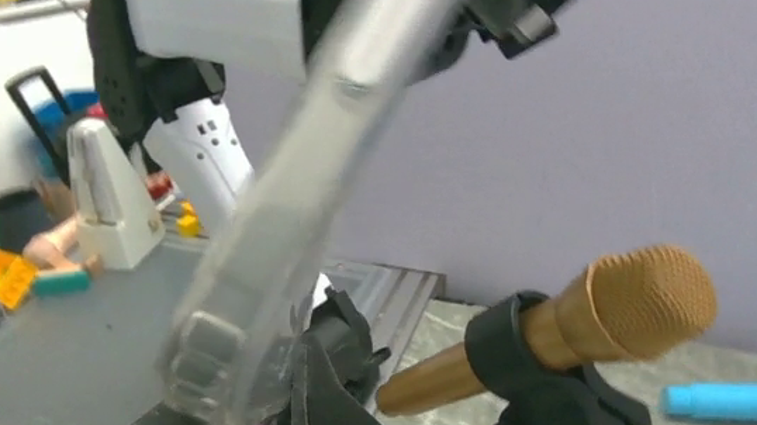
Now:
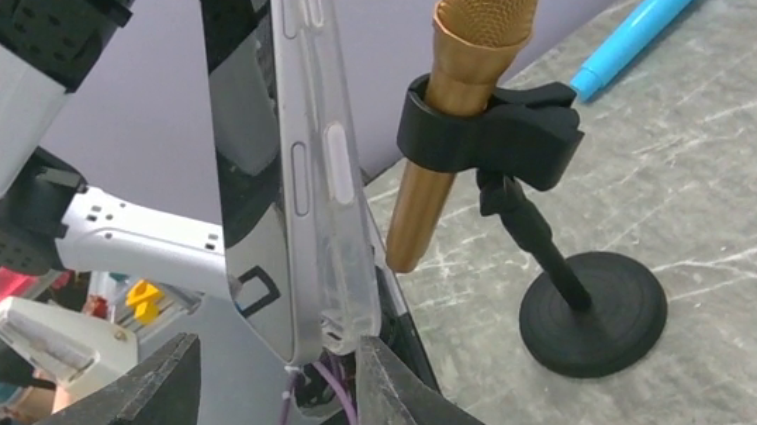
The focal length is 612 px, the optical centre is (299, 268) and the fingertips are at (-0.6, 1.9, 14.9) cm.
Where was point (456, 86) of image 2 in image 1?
[554, 333]
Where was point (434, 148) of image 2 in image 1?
[489, 358]
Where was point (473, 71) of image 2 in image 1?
[579, 337]
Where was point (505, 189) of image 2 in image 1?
out of view
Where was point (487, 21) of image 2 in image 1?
[628, 316]
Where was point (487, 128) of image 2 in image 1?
[547, 387]
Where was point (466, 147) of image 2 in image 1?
[516, 383]
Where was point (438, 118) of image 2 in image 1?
[515, 341]
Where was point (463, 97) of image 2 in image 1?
[551, 347]
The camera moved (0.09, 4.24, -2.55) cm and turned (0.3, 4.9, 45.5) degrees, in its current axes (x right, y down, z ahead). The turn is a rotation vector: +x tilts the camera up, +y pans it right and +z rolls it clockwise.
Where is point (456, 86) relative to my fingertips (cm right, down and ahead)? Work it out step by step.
In image 1: (554, 333)
Lens distortion: small
Corrected for the turn = (554, 333) rotated by (-0.3, -4.9, -45.5) degrees = (472, 158)
Shift in y = 158 − 86 = 72 px
Pixels from centre = 158 − 268 = -110 px
Depth = (focal length × move down − pixels from centre × move ahead) / shift = (612 × 4.24 − (-110) × (-2.55)) / 72 = (2594.88 − 280.5) / 72 = 2314.38 / 72 = 32.1 cm
Right of the camera = (x − centre x) × depth / focal length = (456 − 299) × 32.1 / 612 = 8.2 cm
Down from the camera = (y − centre y) × depth / focal length = (86 − 268) × 32.1 / 612 = -9.5 cm
Offset = (right, down, depth) − fingertips = (8.2, -9.5, 32.1) − (-0.6, 1.9, 14.9) = (8.8, -11.4, 17.2) cm
Is that point where the fingertips would close? no
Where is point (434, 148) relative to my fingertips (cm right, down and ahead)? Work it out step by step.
In image 1: (489, 358)
Lens distortion: small
Corrected for the turn = (489, 358) rotated by (-0.3, -4.9, -45.5) degrees = (446, 220)
Shift in y = 220 − 148 = 72 px
Pixels from centre = 220 − 268 = -48 px
Depth = (focal length × move down − pixels from centre × move ahead) / shift = (612 × 4.24 − (-48) × (-2.55)) / 72 = (2594.88 − 122.4) / 72 = 2472.48 / 72 = 34.3 cm
Right of the camera = (x − centre x) × depth / focal length = (434 − 299) × 34.3 / 612 = 7.6 cm
Down from the camera = (y − centre y) × depth / focal length = (148 − 268) × 34.3 / 612 = -6.7 cm
Offset = (right, down, depth) − fingertips = (7.6, -6.7, 34.3) − (-0.6, 1.9, 14.9) = (8.2, -8.6, 19.4) cm
Is that point where the fingertips would close? no
